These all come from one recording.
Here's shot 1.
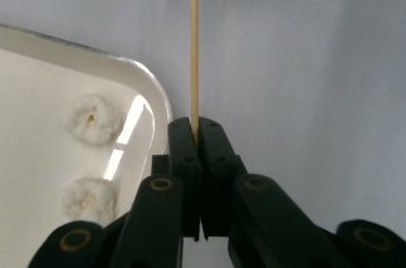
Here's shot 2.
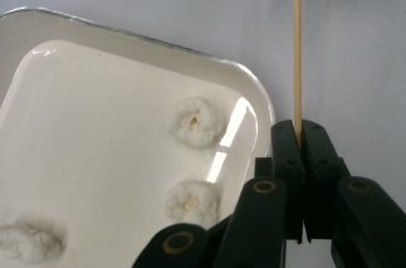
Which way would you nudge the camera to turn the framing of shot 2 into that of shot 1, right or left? Right
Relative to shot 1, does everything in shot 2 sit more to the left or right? Right
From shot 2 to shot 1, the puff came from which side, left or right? Right
